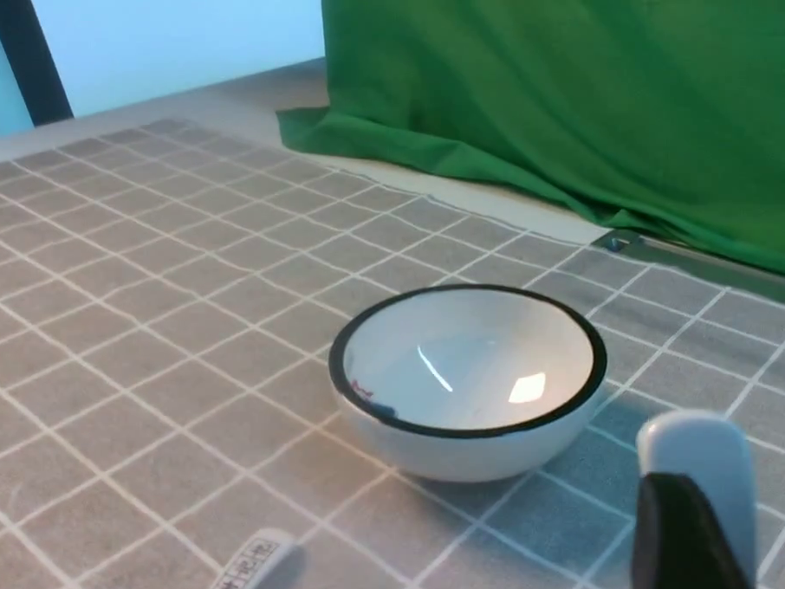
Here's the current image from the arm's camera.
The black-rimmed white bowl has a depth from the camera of thirty-six centimetres.
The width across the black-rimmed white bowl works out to ten centimetres.
